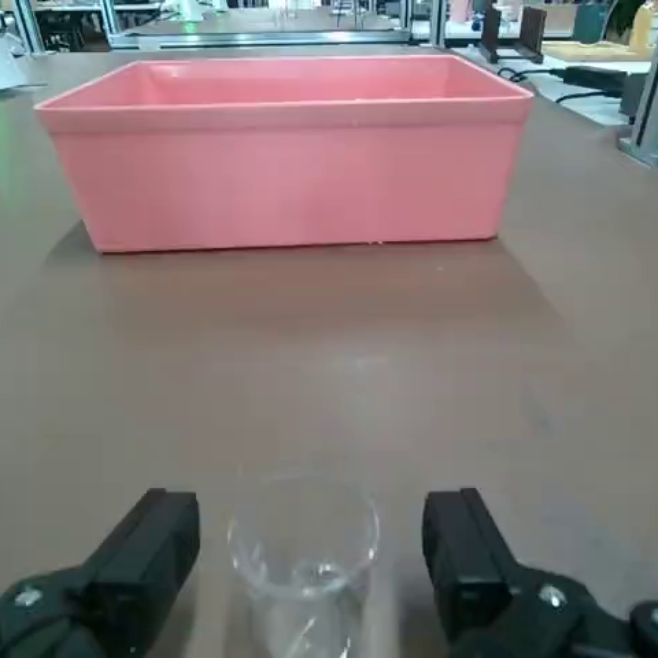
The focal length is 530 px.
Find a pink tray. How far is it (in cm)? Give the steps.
Pixel: (196, 154)
Edge pixels: (59, 158), (517, 142)
Apparent size = √((517 - 59)² + (158 - 142)²) = 458 px
True size ≈ 30.0 cm
Depth = focal length · true size / apparent size = 530 · 30.0 / 458 = 34.7 cm
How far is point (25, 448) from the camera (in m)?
0.226
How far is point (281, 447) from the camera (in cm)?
22.6
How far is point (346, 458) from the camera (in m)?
0.221
